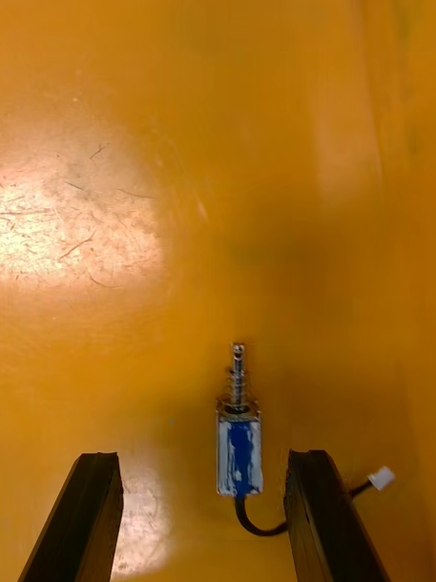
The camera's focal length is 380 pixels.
In camera coordinates, the black lead at (260, 532) has a depth of 5.7 inches.
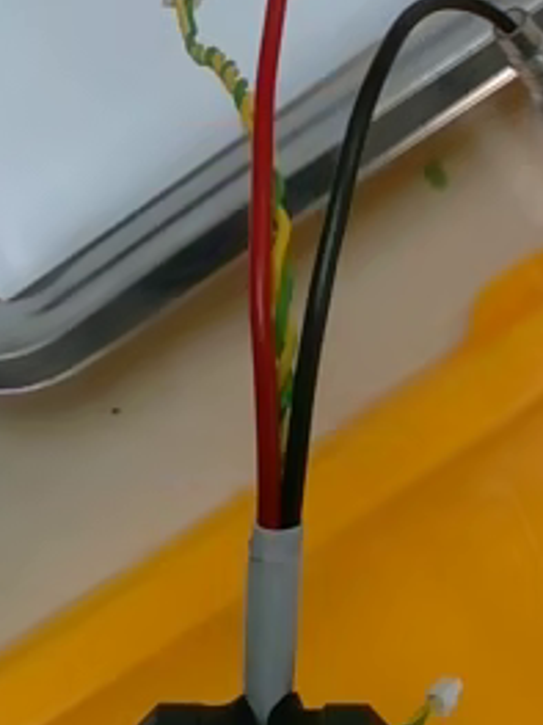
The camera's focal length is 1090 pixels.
In camera coordinates, the spot at (456, 511) has a depth of 12.6 inches.
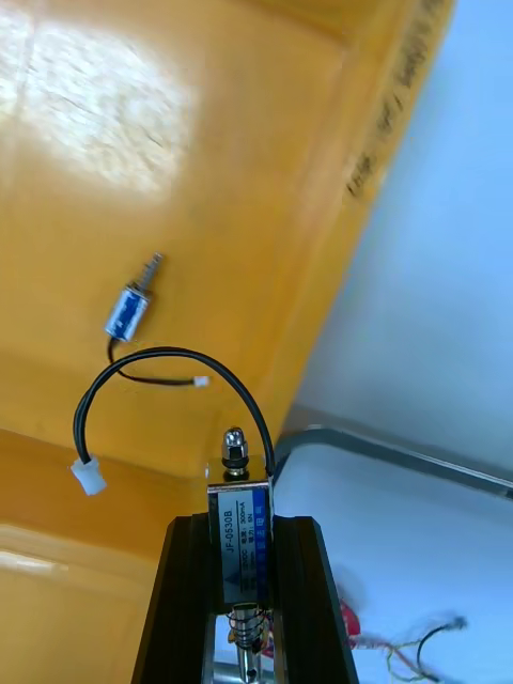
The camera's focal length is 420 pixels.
In camera coordinates, the spot at (25, 400) has a depth of 10.2 inches.
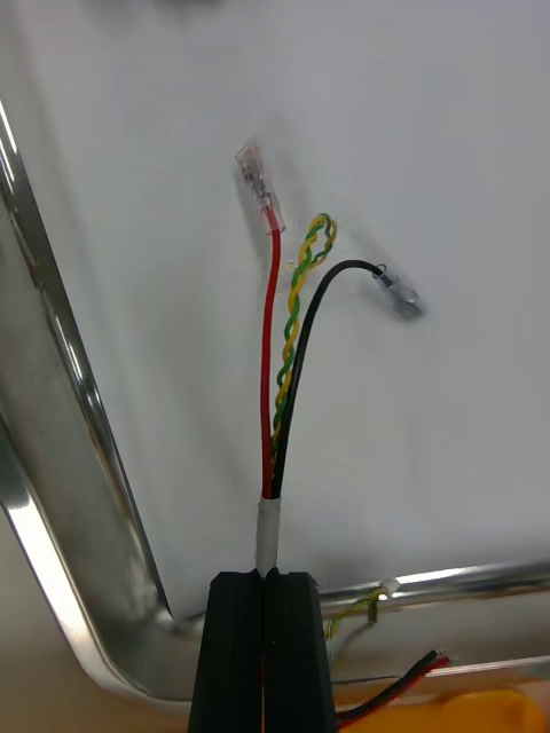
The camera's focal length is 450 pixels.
In camera coordinates, the metal tray at (69, 377) has a depth of 5.4 inches.
